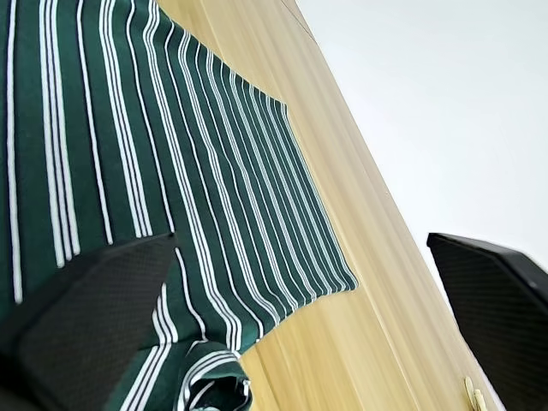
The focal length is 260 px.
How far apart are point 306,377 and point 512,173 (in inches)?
24.80

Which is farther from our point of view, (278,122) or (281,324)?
(278,122)

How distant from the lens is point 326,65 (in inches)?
29.97

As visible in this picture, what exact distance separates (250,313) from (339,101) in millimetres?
655

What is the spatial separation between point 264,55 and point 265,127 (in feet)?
0.615

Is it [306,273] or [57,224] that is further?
[306,273]

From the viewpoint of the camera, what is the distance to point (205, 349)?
13.4cm

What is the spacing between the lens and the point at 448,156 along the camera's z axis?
0.620 meters

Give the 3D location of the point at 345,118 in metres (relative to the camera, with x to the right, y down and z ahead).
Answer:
(0.167, -0.264, 0.662)

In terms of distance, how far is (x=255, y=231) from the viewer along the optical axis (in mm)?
244

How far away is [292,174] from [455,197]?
47.4 cm

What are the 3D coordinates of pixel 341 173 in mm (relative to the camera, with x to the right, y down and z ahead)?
(119, -95, 505)

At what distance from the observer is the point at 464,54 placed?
23.13 inches

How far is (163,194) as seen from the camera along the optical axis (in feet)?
0.586

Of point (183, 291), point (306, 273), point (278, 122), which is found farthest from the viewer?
point (278, 122)

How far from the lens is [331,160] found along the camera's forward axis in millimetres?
498

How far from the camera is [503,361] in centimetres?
5.9
